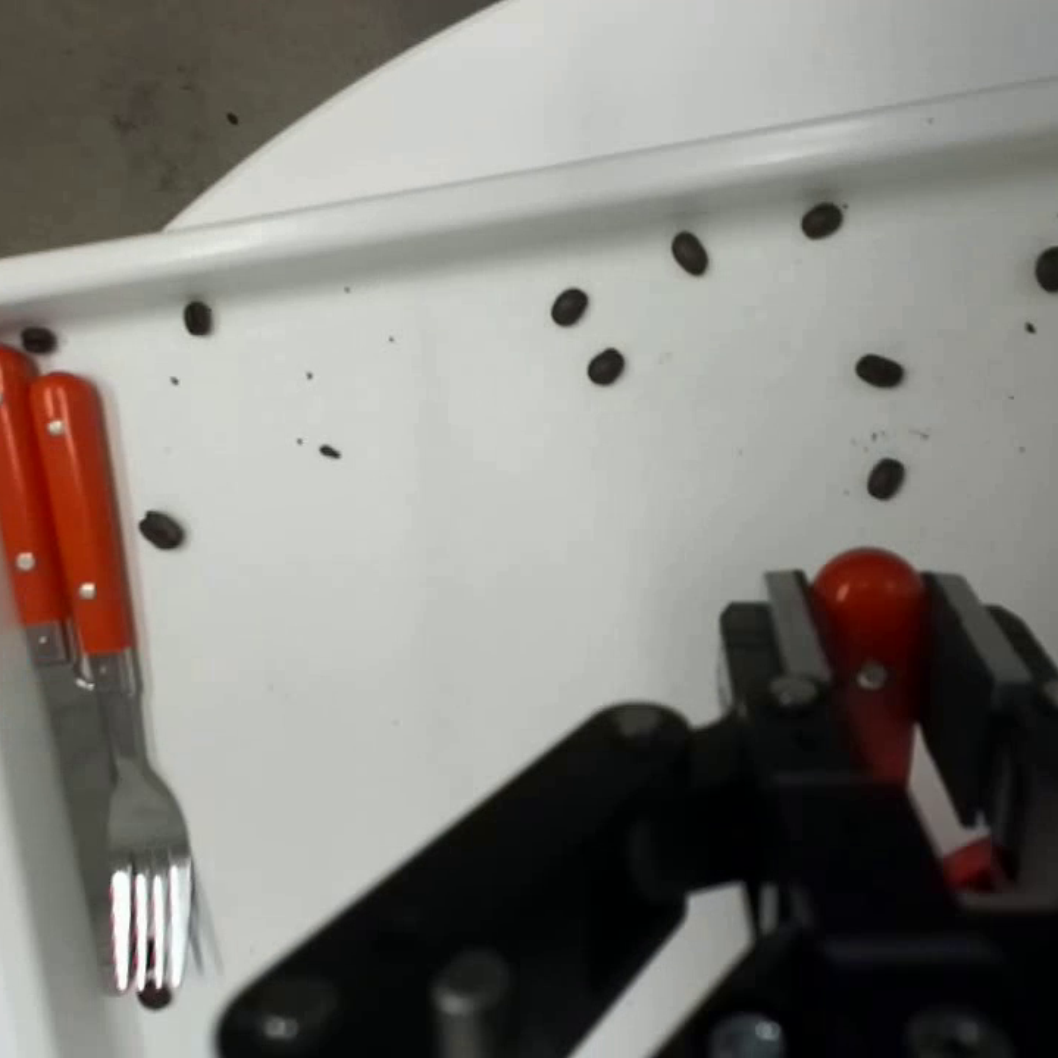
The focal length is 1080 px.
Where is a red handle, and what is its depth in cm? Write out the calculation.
Location: (69, 428)
Endpoints: (58, 373), (111, 651)
Apparent size = √((111 - 58)² + (651 - 373)²) = 283 px
True size ≈ 8.5 cm
Depth = focal length · true size / apparent size = 1080 · 8.5 / 283 = 32.4 cm
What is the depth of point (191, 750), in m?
0.34
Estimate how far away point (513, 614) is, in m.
0.32
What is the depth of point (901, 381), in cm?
29.2
